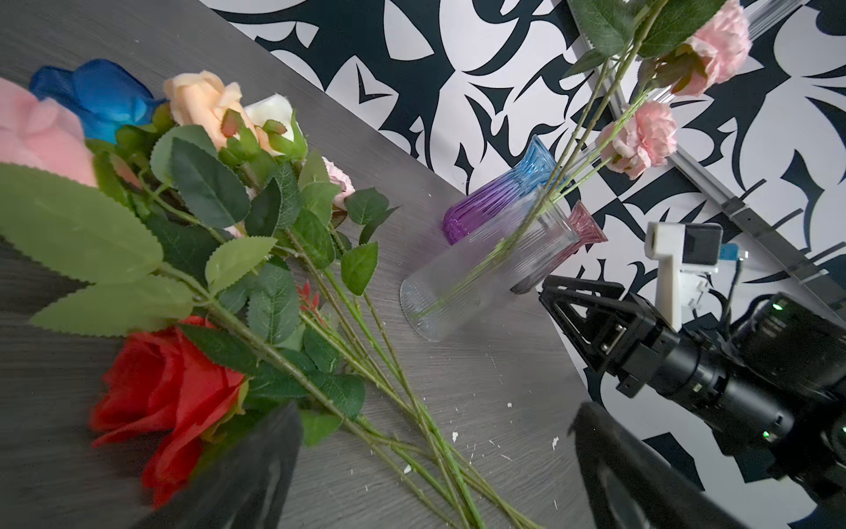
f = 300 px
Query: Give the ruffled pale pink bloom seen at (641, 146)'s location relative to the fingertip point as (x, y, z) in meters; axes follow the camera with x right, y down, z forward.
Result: (0.220, -0.156, 0.218)
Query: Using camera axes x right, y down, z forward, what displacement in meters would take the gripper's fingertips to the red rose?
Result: (-0.110, 0.005, 0.032)
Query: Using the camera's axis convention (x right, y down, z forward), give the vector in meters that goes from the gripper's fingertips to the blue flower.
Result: (-0.184, -0.134, 0.068)
